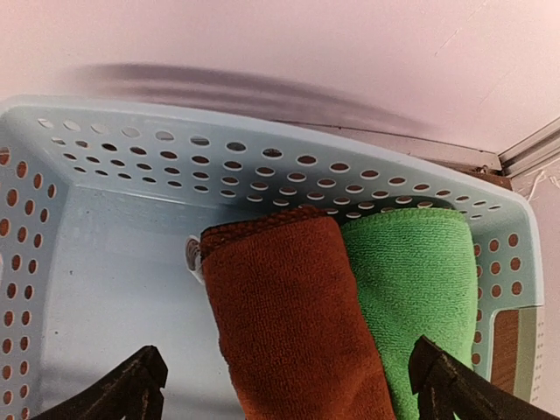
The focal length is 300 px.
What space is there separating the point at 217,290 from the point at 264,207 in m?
0.067

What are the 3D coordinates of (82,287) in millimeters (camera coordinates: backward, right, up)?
(-143, -119, -47)

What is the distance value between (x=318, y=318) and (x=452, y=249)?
0.242 ft

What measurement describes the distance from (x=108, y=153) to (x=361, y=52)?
15.3 cm

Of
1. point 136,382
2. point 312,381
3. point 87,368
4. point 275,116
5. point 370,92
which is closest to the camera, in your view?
point 136,382

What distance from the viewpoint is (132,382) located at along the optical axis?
71 mm

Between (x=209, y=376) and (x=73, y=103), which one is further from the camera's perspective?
(x=209, y=376)

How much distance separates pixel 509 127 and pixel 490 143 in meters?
0.034

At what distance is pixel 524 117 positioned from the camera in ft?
0.709

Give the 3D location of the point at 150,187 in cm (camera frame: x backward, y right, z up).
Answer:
(-15.8, -7.6, 1.2)

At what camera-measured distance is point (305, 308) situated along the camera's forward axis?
0.356 ft

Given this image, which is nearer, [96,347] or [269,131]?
[269,131]

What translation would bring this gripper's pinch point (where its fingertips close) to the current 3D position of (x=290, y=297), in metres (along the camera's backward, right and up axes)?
(-0.017, 0.001, 0.021)

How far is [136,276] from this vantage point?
15.4 cm

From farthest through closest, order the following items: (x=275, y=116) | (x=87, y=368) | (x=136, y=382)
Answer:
(x=275, y=116), (x=87, y=368), (x=136, y=382)

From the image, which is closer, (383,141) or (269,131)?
(269,131)

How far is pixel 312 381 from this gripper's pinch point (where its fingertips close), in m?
0.017

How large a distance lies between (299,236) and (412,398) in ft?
0.320

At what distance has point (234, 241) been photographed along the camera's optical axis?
0.391 feet

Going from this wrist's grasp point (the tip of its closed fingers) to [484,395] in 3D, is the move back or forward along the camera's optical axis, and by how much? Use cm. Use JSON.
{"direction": "back", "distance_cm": 3.9}

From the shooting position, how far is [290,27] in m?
0.141

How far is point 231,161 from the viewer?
0.127 m

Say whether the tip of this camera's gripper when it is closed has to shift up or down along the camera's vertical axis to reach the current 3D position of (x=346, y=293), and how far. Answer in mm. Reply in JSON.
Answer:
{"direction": "up", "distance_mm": 19}

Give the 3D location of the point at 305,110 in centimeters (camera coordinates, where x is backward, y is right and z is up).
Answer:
(-21.6, 1.6, 7.4)

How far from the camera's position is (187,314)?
156mm

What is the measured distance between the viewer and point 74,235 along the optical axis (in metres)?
0.148

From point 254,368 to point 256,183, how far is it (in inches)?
3.37
